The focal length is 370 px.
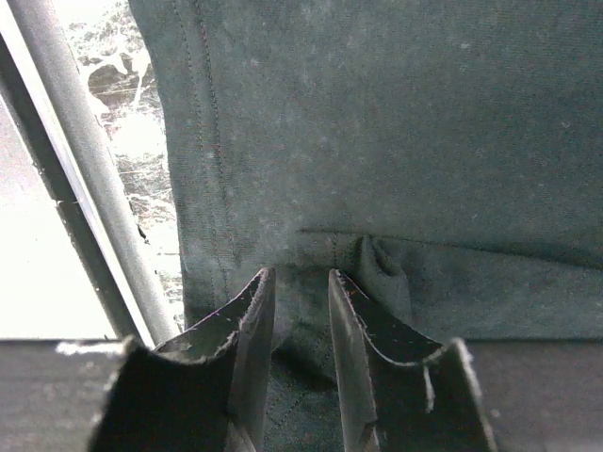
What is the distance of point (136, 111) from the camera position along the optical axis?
0.145 m

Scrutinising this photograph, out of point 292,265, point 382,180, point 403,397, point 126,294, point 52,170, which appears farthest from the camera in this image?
point 126,294

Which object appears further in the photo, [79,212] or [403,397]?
[79,212]

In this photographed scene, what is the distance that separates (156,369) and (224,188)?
10.7 centimetres

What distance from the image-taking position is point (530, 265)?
4.86 inches

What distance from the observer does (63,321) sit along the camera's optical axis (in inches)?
8.54

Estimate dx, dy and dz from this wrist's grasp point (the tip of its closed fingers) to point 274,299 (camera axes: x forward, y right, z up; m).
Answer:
(0.001, -0.011, -0.009)

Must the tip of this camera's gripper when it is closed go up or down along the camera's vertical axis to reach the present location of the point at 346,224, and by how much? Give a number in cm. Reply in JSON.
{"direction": "up", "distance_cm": 2.1}

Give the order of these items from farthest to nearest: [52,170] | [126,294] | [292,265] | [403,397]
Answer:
[126,294]
[52,170]
[292,265]
[403,397]

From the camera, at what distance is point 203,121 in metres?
0.132

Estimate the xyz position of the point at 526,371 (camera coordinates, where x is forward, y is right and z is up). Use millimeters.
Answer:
(33, 20, -13)

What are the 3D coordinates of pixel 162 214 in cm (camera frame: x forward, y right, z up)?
(16.4, -6.4, 0.7)

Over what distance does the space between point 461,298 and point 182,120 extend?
12.2cm

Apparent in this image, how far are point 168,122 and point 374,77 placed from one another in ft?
0.251

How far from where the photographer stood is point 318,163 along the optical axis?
0.424 ft

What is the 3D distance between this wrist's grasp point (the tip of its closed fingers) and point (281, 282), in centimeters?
1.1

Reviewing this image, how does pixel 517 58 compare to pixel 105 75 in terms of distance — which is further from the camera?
pixel 105 75

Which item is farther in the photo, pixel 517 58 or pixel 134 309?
pixel 134 309

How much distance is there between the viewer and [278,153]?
0.430 feet

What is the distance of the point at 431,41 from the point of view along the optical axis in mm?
105

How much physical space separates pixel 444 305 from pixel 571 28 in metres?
0.093

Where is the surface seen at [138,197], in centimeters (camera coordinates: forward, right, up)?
(16.3, -7.4, 1.5)

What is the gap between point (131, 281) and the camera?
19.0cm

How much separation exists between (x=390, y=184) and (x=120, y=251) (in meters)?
0.137

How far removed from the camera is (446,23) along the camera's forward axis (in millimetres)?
102

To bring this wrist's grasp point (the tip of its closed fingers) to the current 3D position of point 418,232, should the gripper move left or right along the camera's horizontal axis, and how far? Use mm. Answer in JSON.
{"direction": "right", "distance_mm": 42}
